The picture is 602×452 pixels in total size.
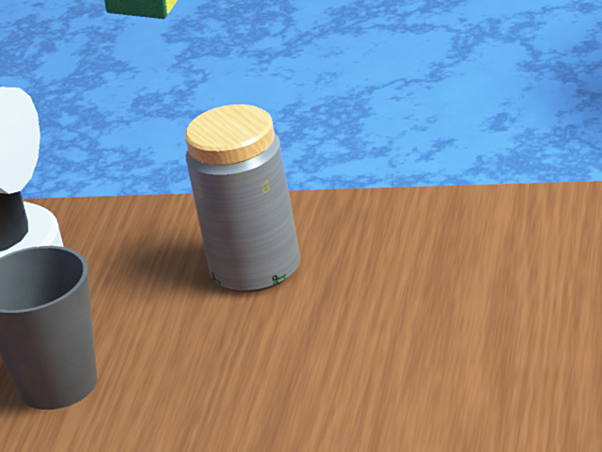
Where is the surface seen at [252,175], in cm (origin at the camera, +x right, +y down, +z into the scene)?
(-3.4, -3.6, 144.3)

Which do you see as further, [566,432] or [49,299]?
[49,299]

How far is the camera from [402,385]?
4.519ft

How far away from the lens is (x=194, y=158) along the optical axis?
145.6 centimetres

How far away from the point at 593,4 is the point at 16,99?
1.828 m

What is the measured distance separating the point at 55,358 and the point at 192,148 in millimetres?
181

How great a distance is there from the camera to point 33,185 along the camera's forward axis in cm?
296.4

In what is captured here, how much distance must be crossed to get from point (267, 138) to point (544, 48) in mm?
1695

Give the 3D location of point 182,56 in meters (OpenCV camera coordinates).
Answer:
(-0.189, -0.270, 3.241)

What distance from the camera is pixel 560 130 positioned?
287.3 centimetres

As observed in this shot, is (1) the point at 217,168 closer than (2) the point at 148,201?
Yes

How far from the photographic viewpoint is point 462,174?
2.812 meters

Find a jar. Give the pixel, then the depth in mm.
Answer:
(242,198), 1450 mm

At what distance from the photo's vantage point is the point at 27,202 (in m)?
1.588

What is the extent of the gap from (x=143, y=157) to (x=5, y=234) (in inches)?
57.53

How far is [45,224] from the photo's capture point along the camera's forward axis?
5.106 ft

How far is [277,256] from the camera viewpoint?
1.484 metres

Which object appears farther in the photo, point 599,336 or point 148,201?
point 148,201
